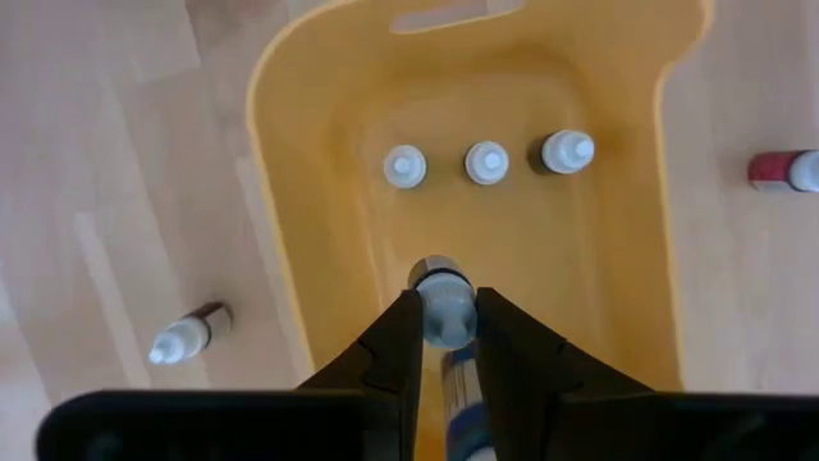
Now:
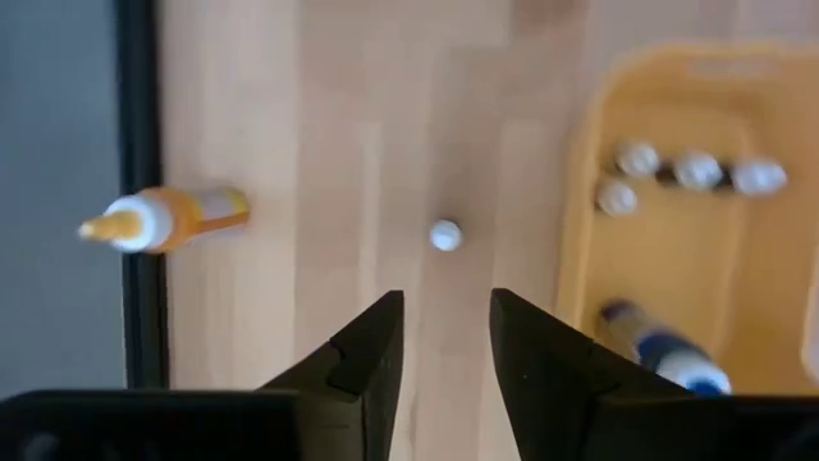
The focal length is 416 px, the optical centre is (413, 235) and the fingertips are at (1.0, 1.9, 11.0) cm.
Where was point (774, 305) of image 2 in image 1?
[645, 286]
